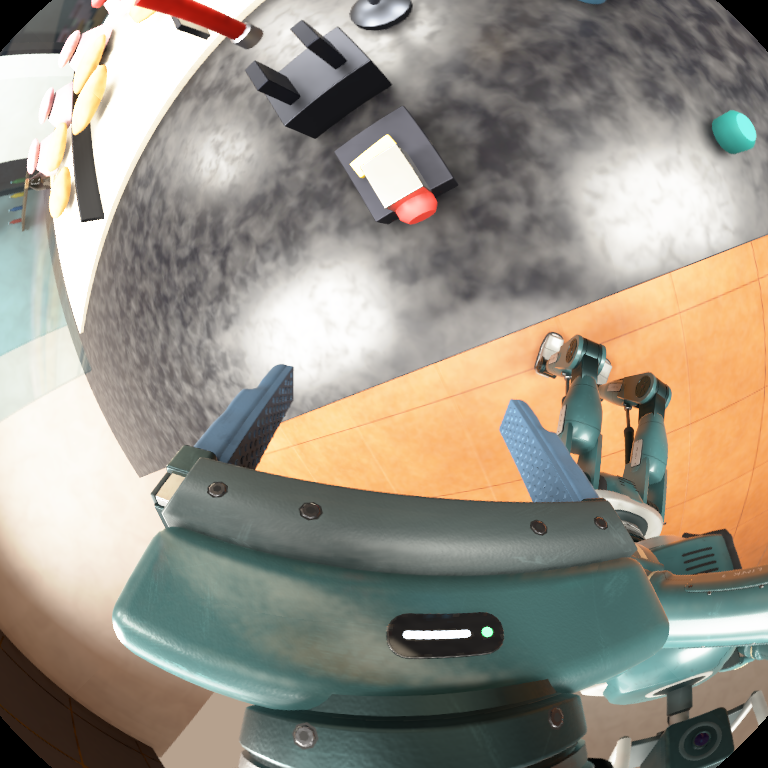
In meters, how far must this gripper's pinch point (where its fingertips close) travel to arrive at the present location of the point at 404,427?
1.508

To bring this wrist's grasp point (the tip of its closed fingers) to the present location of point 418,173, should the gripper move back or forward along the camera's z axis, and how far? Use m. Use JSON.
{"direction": "forward", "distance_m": 0.096}

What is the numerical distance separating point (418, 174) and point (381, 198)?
0.044m

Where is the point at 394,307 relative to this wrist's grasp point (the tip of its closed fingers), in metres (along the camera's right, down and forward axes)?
(0.004, -0.106, 0.232)

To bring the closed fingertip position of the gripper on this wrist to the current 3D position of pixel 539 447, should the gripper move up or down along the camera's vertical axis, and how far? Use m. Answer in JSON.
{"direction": "down", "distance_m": 0.018}

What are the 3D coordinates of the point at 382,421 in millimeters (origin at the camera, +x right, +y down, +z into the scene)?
(-8, 207, 1678)

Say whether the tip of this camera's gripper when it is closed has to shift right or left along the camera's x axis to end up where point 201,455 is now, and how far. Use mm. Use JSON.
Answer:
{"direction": "left", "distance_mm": 61}

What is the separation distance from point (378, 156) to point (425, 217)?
8.3 cm

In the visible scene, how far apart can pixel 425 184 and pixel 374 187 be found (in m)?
0.050

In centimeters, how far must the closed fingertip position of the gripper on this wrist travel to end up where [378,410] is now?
151.2

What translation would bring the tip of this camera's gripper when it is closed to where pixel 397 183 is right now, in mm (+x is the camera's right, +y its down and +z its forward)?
(3, -197, 94)

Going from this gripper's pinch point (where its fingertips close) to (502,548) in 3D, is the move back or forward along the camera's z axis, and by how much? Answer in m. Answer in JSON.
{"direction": "back", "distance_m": 0.099}

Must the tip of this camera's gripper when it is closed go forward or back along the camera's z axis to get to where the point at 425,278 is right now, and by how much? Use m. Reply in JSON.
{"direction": "forward", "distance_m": 0.202}

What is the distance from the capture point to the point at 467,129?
0.256 meters

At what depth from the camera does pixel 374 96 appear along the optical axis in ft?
0.878

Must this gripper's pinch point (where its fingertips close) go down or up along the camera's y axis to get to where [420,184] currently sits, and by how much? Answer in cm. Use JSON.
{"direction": "up", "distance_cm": 19.2}

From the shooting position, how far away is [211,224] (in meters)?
0.434

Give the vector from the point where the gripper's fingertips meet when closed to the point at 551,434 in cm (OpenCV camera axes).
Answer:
(6.5, 1.4, -3.1)

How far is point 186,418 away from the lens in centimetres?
71.3

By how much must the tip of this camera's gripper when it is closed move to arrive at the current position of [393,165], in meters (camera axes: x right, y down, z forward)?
(0.000, -0.215, 0.087)
